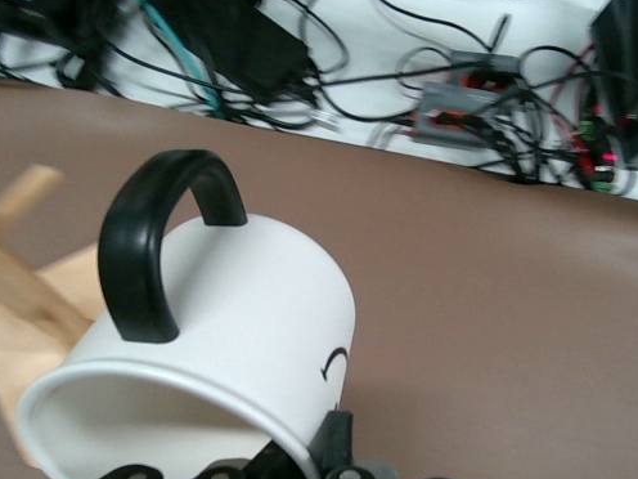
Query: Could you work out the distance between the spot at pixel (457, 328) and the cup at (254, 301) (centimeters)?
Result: 40.5
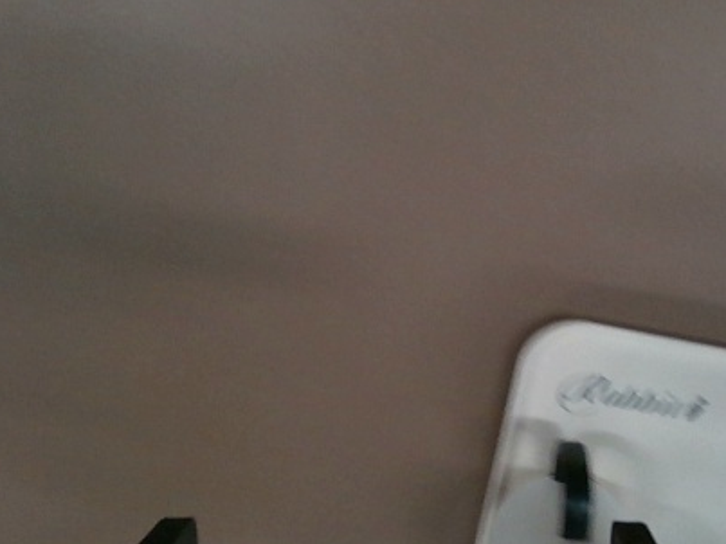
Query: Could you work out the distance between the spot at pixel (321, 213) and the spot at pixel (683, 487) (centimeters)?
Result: 27.8
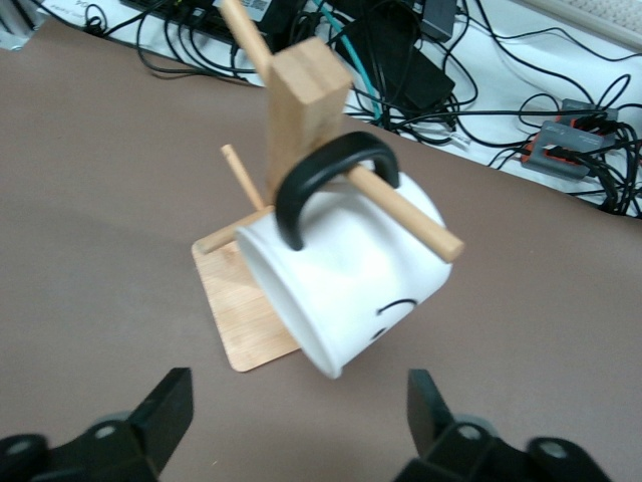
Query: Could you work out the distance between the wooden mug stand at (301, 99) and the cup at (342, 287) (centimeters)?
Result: 8.6
